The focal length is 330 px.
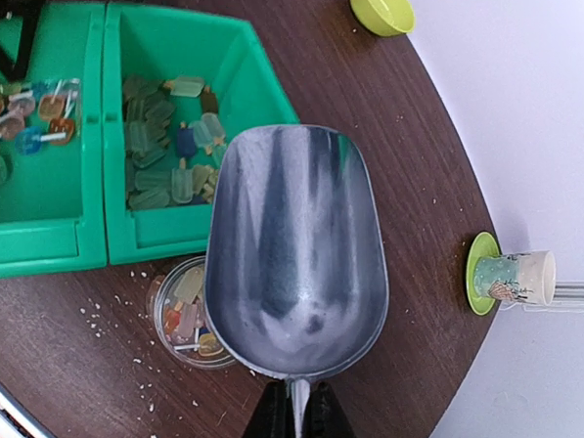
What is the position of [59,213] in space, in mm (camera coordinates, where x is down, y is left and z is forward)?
(-4, 159, 188)

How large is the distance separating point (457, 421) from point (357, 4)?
72.7 cm

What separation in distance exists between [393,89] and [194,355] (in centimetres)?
43.2

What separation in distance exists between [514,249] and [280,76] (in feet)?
2.00

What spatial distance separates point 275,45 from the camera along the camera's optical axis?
343 mm

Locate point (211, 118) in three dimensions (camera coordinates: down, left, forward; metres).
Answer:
(-0.086, 0.069, 0.271)

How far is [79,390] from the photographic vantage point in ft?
0.70

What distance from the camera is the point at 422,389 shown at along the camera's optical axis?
1.453ft

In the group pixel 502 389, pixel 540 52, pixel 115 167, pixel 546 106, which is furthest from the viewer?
pixel 502 389

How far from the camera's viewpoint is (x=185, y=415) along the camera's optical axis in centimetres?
25.9

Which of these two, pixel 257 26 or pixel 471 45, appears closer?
pixel 257 26

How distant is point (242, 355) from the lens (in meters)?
0.09

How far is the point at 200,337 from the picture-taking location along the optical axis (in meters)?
0.23

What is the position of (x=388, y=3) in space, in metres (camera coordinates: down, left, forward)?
(-0.338, -0.152, 0.430)

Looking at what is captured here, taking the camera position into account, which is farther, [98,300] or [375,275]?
[98,300]

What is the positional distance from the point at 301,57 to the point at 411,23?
0.674ft

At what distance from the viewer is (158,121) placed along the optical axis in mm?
243

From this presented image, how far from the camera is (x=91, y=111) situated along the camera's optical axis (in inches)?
5.58

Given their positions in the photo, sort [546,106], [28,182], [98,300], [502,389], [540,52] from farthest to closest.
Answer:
[502,389] > [546,106] > [540,52] > [98,300] > [28,182]

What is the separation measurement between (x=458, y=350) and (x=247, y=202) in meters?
0.55

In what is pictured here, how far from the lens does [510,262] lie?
1.550ft

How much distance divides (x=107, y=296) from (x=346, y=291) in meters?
0.22

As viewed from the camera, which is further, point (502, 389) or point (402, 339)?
point (502, 389)
